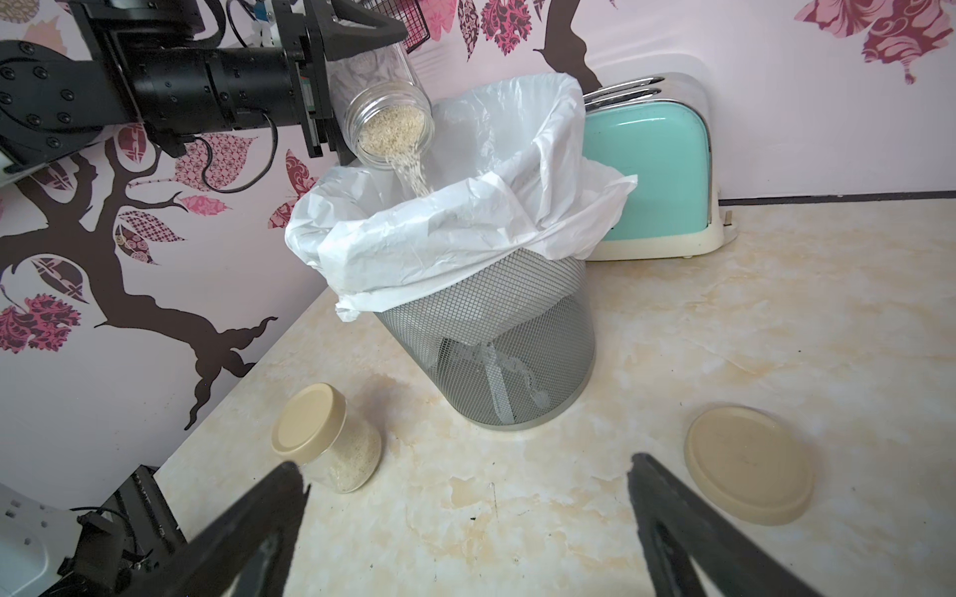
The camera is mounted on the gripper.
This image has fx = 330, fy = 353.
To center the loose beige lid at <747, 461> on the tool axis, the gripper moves 238 mm to the right and 163 mm down.
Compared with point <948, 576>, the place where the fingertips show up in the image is higher.
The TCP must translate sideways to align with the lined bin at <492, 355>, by 21 mm to the right.
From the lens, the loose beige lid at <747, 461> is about 284 mm away.
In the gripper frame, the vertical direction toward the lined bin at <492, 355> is down.
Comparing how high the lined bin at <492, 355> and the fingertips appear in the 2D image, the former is higher.
